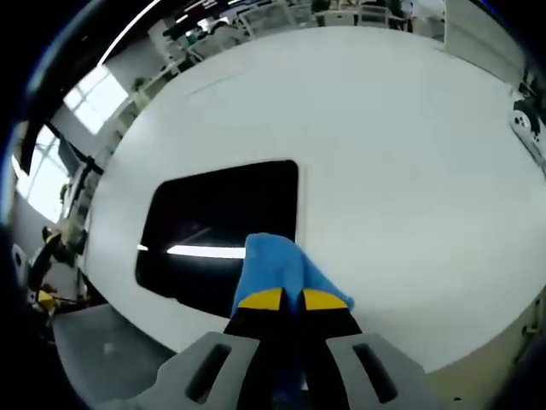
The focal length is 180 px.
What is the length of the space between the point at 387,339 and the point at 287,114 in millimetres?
280

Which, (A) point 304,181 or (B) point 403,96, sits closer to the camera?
(A) point 304,181

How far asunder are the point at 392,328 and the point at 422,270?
5.3cm

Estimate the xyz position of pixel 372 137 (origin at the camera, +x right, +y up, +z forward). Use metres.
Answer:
(0.102, 0.083, 0.176)

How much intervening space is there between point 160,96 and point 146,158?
63.1 cm

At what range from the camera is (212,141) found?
251 mm

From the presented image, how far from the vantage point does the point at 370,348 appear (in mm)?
47

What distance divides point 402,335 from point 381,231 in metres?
0.092

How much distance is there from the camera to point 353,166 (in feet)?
0.549

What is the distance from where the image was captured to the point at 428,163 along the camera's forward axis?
14.4cm

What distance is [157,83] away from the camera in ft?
8.455

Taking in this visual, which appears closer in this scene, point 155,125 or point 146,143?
point 146,143

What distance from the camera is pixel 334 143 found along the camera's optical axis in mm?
185

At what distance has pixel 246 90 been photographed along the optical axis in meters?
0.305

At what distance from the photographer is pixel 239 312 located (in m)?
0.078

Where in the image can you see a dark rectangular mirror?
(222, 229)

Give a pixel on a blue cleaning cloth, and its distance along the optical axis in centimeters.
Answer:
(275, 264), 12.5 centimeters

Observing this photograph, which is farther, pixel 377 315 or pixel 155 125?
pixel 155 125

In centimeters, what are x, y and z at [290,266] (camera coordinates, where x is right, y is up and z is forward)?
(0.5, -3.9, 12.0)
